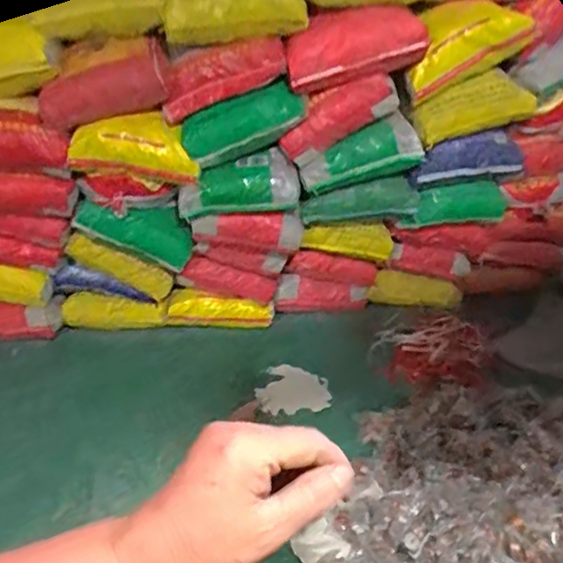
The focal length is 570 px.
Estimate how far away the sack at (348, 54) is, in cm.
149.9
